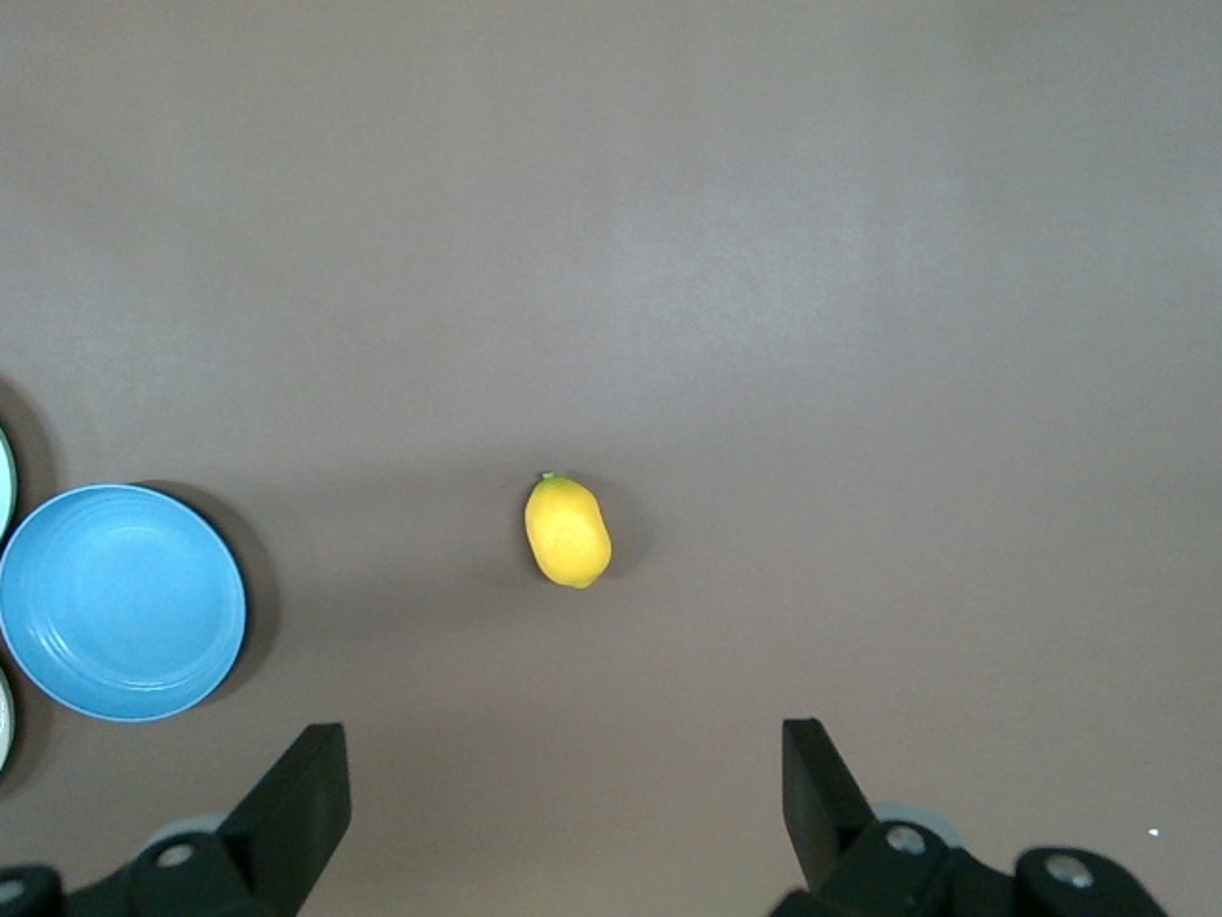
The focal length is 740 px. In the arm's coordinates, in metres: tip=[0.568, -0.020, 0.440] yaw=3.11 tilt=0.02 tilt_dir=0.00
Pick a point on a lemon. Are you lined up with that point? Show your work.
Lemon: at (569, 543)
Going straight down, the gripper lands at: (606, 472)
Gap right in the picture ≈ -0.026 m
Gap up in the picture ≈ -0.045 m
Picture right, in the arm's axes = (cos(yaw), sin(yaw)) = (cos(3.11), sin(3.11)) = (-1.000, 0.032)
Picture up, in the arm's axes = (-sin(yaw), cos(yaw)) = (-0.032, -1.000)
Move = gap right · picture right + gap up · picture up = -0.026 · (-1.000, 0.032) + (-0.045) · (-0.032, -1.000) = (0.027, 0.044) m
Goal = tip + move = (0.568, -0.020) + (0.027, 0.044) = (0.595, 0.024) m
Distance to move = √(0.027² + 0.044²) = 0.052 m
Lined up (within 0.02 m)? 0.052 ≥ 0.02, so no
